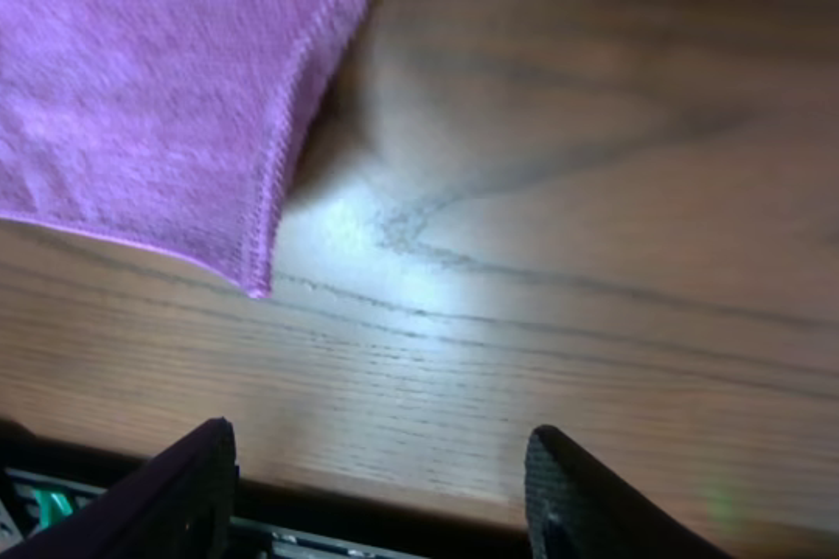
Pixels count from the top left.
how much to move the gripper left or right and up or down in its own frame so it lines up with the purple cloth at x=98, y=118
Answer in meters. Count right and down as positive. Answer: (-0.103, -0.048)
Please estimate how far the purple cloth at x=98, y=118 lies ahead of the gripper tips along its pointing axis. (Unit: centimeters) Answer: 11.7
